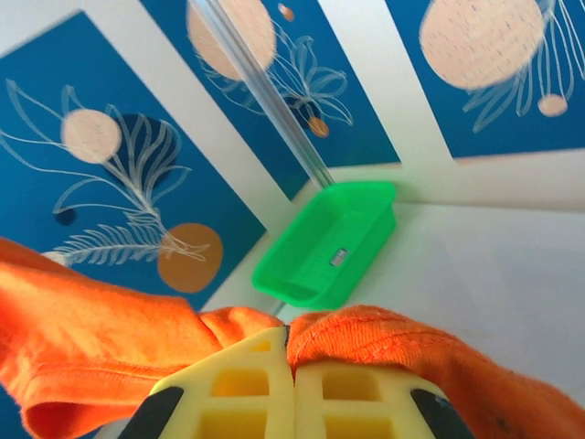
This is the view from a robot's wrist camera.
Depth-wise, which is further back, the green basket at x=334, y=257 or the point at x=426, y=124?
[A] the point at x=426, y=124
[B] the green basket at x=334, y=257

B

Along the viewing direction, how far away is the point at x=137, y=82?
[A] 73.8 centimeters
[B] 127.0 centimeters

A

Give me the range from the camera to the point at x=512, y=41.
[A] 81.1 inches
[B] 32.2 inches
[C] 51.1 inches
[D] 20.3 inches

D

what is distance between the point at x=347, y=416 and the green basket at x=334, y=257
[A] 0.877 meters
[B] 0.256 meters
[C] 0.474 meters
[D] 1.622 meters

A

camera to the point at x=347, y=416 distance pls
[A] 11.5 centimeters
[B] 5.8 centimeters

B

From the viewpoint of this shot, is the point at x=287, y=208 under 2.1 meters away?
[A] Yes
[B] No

A

